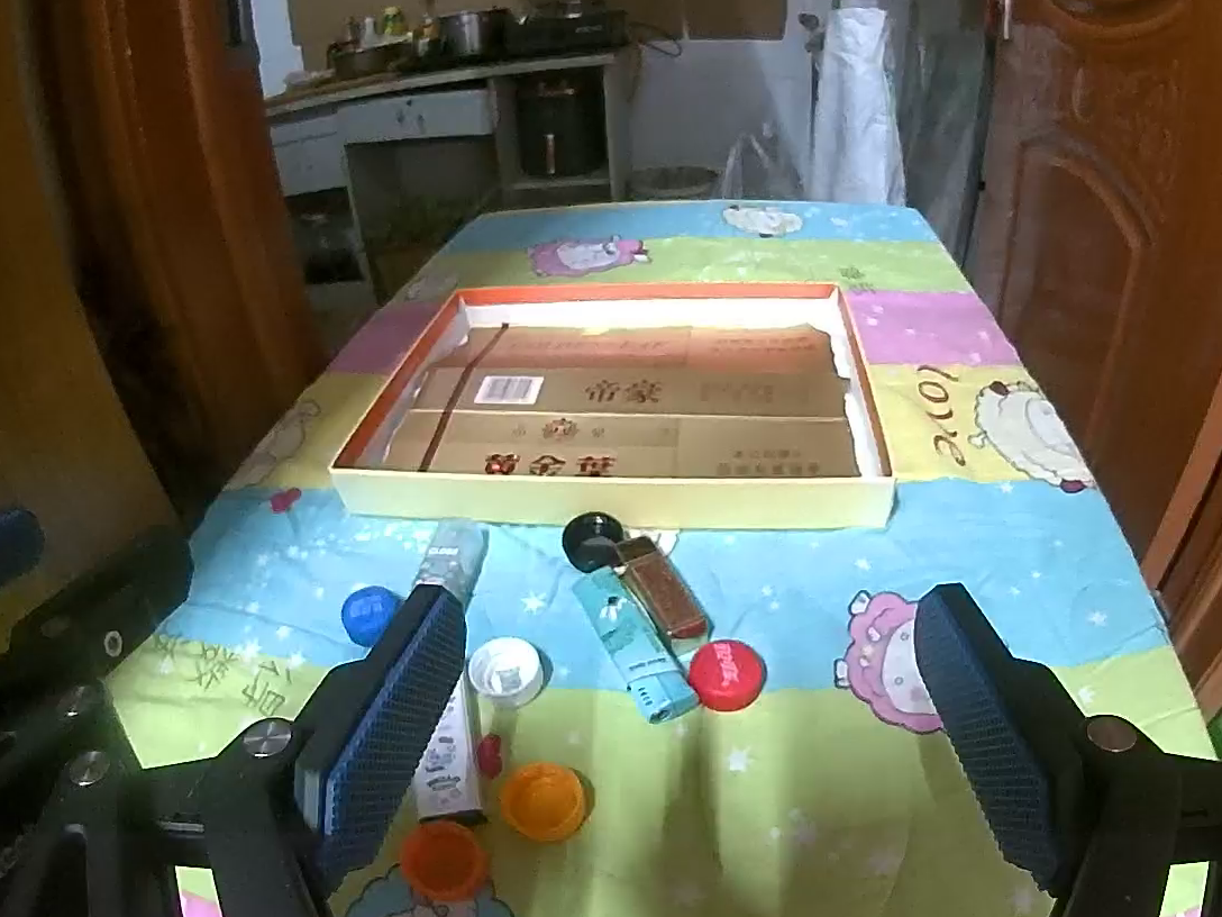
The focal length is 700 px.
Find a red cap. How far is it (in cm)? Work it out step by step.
Location: (726, 673)
Opposite edges: (687, 676), (766, 676)
Size in pixels = 766 - 687 = 79 px
Actual size ≈ 3.1 cm
Distance from the camera = focal length * actual size / size in pixels = 700 * 3.1 / 79 = 27.5 cm
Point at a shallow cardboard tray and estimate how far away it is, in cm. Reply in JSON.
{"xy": [619, 506], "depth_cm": 33.7}
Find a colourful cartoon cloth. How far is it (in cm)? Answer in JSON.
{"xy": [820, 816], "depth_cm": 21.7}
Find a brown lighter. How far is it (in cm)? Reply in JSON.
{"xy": [665, 593], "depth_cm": 29.1}
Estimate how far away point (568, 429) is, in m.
0.411
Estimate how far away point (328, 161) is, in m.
1.798
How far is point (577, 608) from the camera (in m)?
0.305
